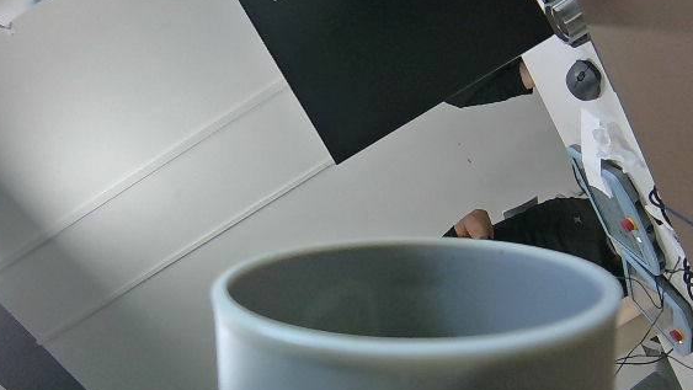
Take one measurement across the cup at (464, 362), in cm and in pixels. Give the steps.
Physical size: about 7.7 cm
Edges: (217, 362), (613, 362)
Size in pixels = 613 - 217 = 396 px
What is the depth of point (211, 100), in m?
2.678
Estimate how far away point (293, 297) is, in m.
0.145
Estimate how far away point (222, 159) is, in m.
2.754
